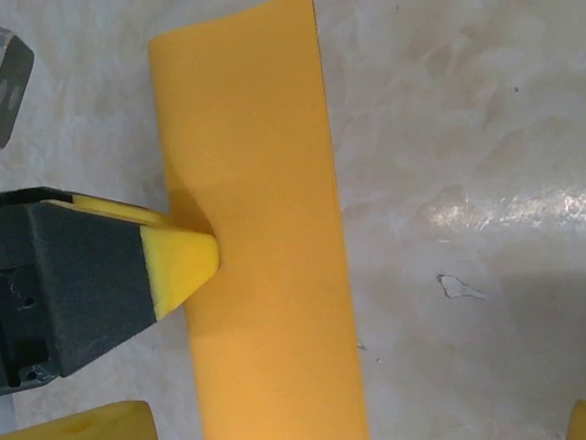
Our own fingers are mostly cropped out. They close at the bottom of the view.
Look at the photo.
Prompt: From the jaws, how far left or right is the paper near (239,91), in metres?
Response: Estimate: 0.048 metres left.

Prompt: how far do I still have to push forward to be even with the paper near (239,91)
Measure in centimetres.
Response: That'd be 13.8 centimetres.

